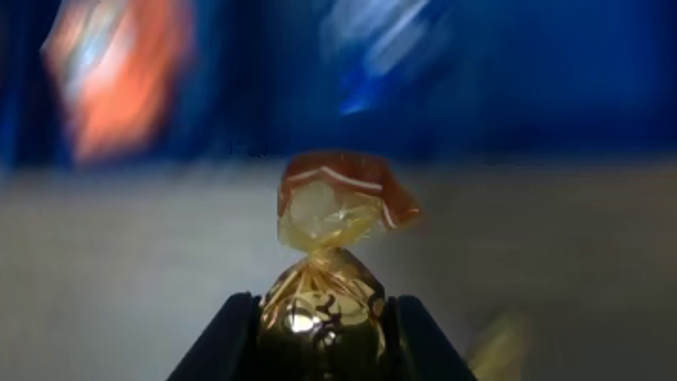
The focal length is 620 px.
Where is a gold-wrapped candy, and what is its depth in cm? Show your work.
Location: (346, 202)
Edge pixels: (274, 283), (383, 305)
Apparent size = √((383 - 274)² + (305 - 283)²) = 111 px
Actual size ≈ 1.6 cm
Depth = focal length × actual size / apparent size = 620 × 1.6 / 111 = 8.9 cm
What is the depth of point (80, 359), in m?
0.286
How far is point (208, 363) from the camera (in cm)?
7.1
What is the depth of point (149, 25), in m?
0.278
